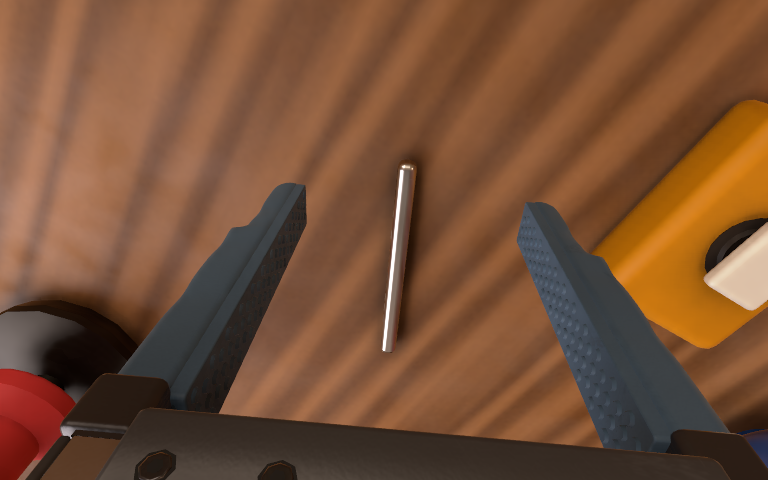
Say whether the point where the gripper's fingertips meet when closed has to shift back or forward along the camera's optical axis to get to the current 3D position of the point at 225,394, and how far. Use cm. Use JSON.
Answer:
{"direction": "back", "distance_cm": 7.1}

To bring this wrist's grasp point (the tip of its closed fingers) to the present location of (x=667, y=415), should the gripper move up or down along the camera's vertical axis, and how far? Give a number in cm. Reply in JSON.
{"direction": "down", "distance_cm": 4.2}

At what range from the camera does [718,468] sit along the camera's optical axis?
59mm

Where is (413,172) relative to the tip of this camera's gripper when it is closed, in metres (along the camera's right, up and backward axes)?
(0.004, 0.024, -0.057)

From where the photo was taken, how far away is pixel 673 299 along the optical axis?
22.4cm

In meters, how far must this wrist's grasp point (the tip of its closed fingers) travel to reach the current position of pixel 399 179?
0.063

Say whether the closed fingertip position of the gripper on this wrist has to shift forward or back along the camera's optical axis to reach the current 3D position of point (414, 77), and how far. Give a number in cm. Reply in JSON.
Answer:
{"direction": "forward", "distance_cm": 4.4}

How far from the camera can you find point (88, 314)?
0.287 m

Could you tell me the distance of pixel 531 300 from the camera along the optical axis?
27.1cm

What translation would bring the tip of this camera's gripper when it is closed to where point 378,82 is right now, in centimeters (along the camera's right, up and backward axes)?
(-1.4, 6.6, -4.6)

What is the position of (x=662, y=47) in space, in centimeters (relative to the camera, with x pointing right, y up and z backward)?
(12.6, 8.7, -20.0)

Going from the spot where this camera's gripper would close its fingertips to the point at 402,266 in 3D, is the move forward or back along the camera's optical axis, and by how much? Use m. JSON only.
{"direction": "forward", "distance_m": 0.085}

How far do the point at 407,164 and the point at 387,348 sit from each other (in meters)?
0.123

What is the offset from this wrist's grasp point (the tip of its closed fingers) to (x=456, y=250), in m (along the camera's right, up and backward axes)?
(0.031, -0.016, -0.090)

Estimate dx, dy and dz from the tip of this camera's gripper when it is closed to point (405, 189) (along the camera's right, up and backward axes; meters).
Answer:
(0.000, 0.016, -0.061)

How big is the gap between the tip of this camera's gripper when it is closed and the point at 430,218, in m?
0.082

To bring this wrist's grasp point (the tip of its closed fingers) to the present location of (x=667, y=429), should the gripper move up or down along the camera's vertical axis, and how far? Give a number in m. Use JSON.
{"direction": "down", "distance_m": 0.043}

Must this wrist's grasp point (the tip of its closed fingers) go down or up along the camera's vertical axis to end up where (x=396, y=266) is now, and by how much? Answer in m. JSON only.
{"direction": "down", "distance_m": 0.025}
